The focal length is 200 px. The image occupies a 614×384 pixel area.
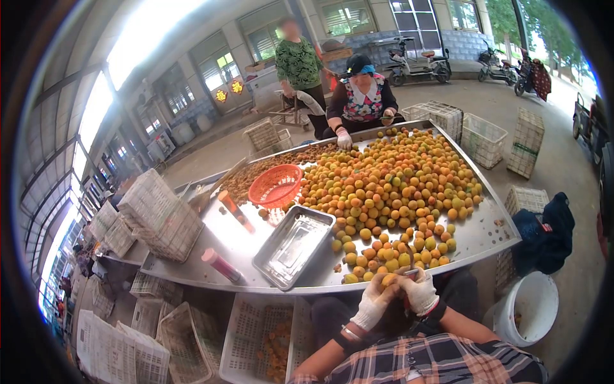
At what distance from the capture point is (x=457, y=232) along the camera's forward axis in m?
0.60

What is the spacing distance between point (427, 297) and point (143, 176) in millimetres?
1345

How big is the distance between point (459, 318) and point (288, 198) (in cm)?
86.9

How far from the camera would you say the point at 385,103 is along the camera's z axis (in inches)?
48.51

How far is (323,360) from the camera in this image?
30.2cm

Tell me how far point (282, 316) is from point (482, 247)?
102.7cm

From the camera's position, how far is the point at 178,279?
0.82 m

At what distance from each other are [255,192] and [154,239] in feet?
2.34

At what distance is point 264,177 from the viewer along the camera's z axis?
121.1 cm

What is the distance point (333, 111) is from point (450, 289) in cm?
118.7

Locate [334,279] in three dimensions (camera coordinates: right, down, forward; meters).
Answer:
(0.062, 0.311, 0.655)

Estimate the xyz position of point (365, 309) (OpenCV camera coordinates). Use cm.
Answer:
(10.6, 25.7, 36.8)

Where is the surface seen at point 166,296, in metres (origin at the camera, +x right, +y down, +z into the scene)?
(-1.171, 0.804, 1.017)

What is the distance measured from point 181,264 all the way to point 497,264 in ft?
6.03

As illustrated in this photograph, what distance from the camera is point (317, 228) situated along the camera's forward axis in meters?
0.80

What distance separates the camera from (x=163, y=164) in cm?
416.0

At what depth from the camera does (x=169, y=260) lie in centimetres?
101.8

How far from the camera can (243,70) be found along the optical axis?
333.2cm
